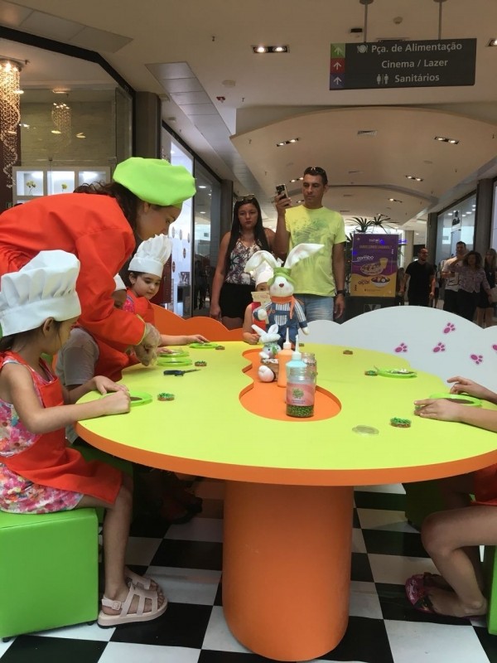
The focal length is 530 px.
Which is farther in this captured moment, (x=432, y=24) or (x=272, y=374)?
(x=432, y=24)

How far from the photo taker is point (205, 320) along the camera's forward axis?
362 cm

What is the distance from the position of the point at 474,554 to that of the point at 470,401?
1.60 ft

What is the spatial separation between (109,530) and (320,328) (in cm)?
214

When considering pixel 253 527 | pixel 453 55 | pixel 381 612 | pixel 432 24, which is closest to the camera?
pixel 253 527

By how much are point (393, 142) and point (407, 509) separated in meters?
6.79

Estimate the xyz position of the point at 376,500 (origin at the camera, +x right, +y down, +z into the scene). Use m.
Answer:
(0.66, 0.87, 2.71)

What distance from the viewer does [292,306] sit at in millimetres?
2201

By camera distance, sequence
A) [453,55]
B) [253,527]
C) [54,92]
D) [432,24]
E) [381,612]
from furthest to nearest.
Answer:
[54,92]
[432,24]
[453,55]
[381,612]
[253,527]

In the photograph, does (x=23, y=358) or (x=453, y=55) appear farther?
(x=453, y=55)

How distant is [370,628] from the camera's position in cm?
165

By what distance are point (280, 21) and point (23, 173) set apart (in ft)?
9.03

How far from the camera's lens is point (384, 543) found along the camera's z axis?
2.25m

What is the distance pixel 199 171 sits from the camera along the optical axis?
10.5 metres

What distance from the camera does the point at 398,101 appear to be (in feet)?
20.9

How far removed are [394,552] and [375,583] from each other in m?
0.28

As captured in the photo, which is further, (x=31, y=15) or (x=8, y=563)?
(x=31, y=15)

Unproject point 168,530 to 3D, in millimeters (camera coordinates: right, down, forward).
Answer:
(-348, 868, 2307)

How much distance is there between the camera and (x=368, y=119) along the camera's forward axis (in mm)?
6824

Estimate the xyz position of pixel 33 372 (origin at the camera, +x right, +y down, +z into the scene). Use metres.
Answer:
(-0.62, 0.12, 1.54)

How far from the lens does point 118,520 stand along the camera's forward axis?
1631mm

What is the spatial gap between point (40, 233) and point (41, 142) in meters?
4.20

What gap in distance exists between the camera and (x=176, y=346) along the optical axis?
2766mm
